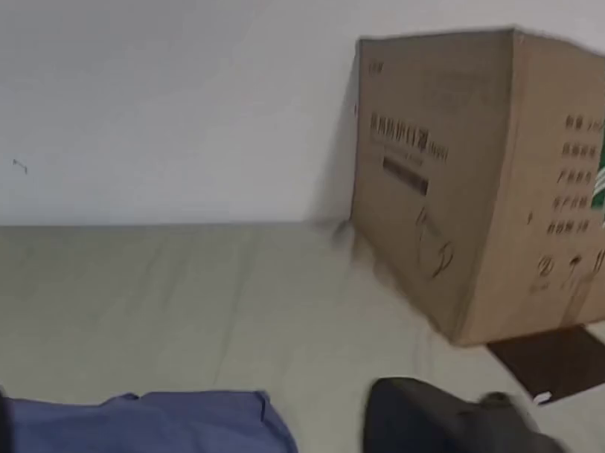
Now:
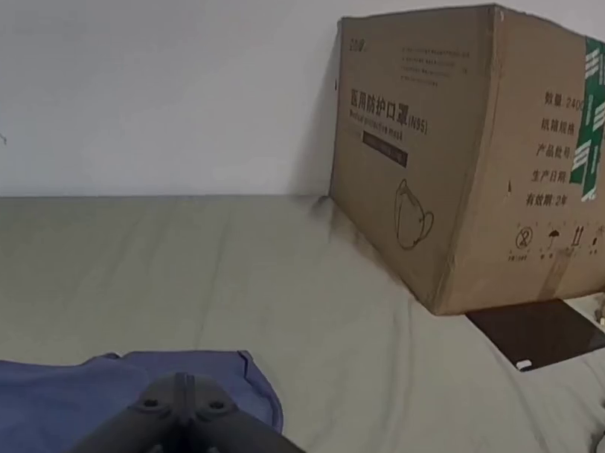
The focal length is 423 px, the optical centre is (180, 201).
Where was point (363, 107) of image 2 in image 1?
[383, 132]
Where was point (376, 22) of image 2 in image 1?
[394, 44]
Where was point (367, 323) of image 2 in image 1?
[386, 357]
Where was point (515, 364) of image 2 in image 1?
[534, 398]
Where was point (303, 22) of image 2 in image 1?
[321, 46]
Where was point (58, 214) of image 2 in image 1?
[79, 244]
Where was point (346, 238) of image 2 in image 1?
[367, 266]
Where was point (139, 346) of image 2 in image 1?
[158, 384]
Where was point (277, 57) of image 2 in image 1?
[295, 82]
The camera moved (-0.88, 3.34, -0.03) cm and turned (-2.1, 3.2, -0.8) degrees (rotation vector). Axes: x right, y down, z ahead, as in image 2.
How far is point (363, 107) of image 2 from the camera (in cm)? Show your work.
In image 1: (383, 132)
Lens distortion: too large to triangulate
Depth ≈ 91.5 cm
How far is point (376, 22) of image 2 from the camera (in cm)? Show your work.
In image 1: (394, 44)
Lens distortion: too large to triangulate
Depth ≈ 81.7 cm
